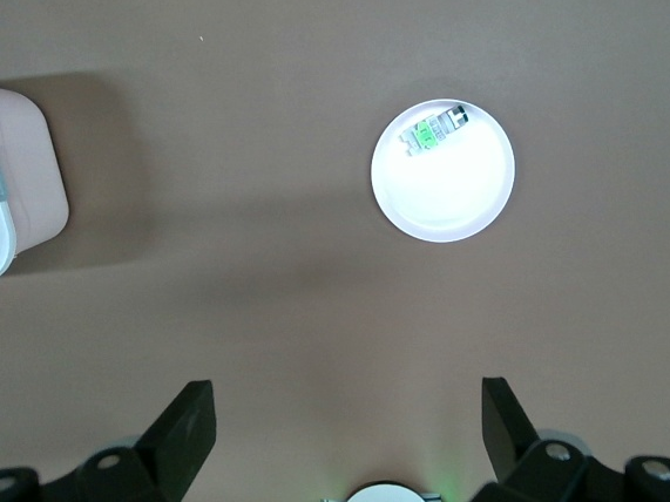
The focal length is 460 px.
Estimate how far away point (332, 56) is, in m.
0.572
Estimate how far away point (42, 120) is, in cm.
58.1
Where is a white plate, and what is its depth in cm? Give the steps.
Location: (441, 194)
Edges: (378, 203), (507, 138)
Span in pixels = √((507 - 378)² + (203 - 138)²) = 144 px
True span ≈ 18.5 cm
Depth = focal length × true span / span in pixels = 460 × 18.5 / 144 = 59.1 cm
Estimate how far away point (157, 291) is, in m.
0.642
